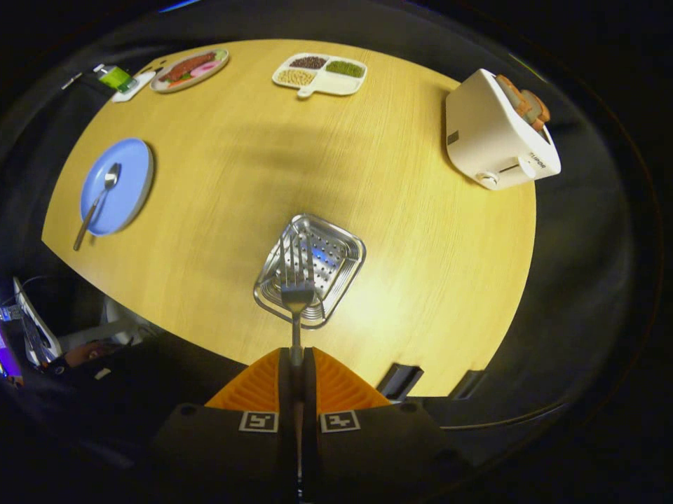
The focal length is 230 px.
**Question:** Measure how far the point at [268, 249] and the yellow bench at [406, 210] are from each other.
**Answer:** Roughly 0.195m

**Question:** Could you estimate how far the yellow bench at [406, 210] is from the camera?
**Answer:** Roughly 0.302m

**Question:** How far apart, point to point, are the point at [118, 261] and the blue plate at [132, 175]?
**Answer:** Roughly 0.179m

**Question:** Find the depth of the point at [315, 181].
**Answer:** Roughly 0.295m

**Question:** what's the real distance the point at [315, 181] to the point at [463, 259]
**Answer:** Roughly 0.249m

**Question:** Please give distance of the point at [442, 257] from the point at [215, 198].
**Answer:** Roughly 0.336m

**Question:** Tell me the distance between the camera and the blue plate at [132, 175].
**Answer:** Roughly 0.260m

